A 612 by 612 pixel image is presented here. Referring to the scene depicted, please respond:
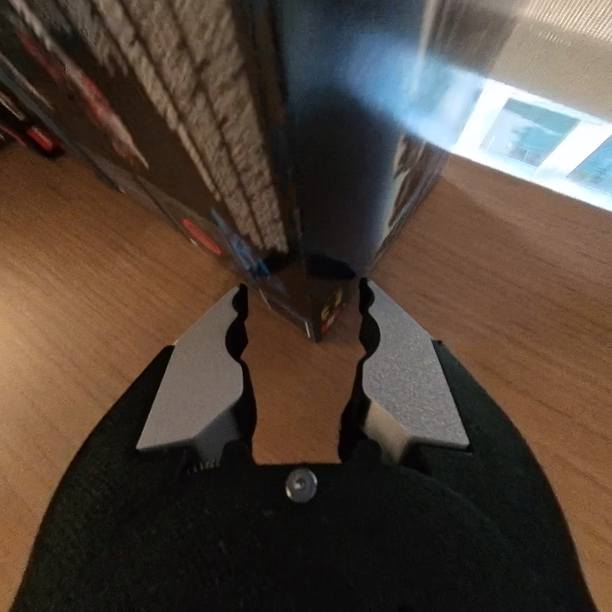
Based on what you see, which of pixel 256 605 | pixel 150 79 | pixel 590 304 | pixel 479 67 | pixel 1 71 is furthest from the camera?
pixel 590 304

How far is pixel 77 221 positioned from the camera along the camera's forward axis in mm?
233

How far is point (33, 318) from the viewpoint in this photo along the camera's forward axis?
201mm

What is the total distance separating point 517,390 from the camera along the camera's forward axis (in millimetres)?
163

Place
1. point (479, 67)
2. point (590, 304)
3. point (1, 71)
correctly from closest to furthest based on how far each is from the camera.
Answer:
point (479, 67), point (1, 71), point (590, 304)

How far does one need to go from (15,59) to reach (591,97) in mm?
390

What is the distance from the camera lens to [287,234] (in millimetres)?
75

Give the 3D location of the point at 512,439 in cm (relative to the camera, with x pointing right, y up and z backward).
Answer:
(5.0, -3.2, -6.2)

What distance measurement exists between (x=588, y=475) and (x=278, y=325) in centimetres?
20.1

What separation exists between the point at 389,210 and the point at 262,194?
8.8cm

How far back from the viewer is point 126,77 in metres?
0.064

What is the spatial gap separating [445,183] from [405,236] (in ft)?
0.227

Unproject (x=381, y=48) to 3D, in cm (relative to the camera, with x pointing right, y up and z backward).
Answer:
(1.6, 5.3, -5.3)

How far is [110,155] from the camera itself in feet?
0.459

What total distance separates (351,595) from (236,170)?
0.280 feet

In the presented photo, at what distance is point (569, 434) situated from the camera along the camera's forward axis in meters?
0.152

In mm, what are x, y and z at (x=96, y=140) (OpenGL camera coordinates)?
(-109, 86, -133)

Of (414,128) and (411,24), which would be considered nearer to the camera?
(411,24)

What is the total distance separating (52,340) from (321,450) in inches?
8.37

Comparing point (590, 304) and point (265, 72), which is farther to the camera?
point (590, 304)

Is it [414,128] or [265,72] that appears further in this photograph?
[414,128]

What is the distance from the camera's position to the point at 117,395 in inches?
6.94

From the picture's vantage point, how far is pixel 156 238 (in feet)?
0.726
